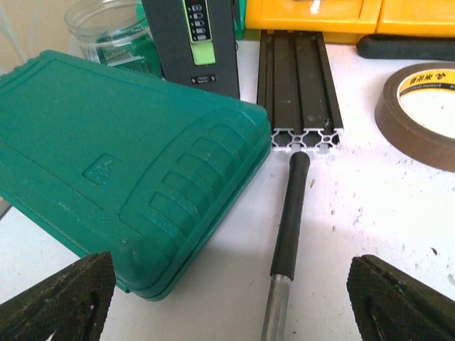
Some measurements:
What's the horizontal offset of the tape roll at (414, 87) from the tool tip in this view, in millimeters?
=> 146 mm to the right
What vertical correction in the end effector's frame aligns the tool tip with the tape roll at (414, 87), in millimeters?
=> 39 mm up
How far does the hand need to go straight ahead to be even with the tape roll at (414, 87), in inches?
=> 6 in
